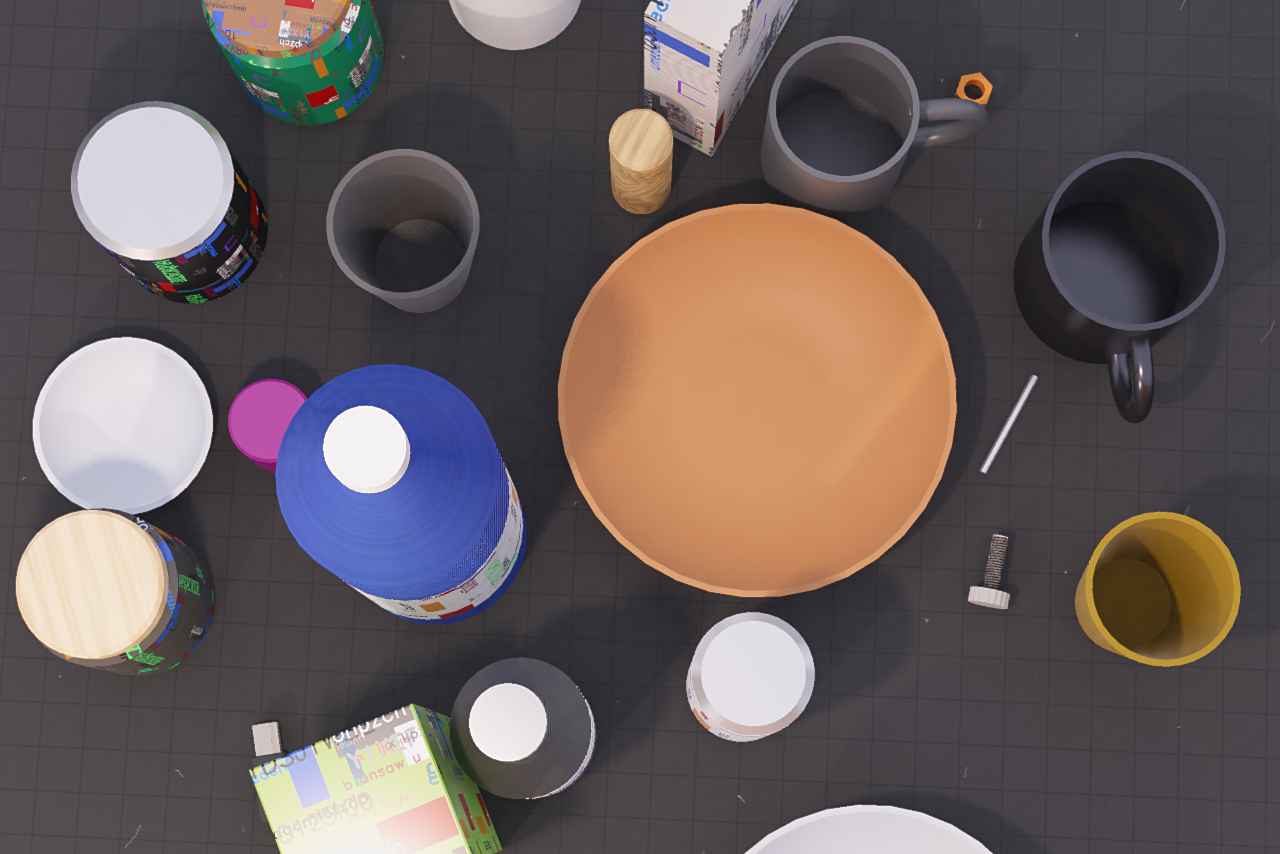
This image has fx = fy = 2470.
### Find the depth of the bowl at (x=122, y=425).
4.0 ft

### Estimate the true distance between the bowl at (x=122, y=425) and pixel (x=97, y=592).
0.5 ft

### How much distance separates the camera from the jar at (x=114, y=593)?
3.5 ft

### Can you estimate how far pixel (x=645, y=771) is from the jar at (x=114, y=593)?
0.9 ft

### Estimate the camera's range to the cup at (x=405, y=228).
4.0 ft

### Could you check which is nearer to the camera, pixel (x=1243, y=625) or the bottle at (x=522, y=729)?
The bottle at (x=522, y=729)

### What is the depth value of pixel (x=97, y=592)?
3.5 ft

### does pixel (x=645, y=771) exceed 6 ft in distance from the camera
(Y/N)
N

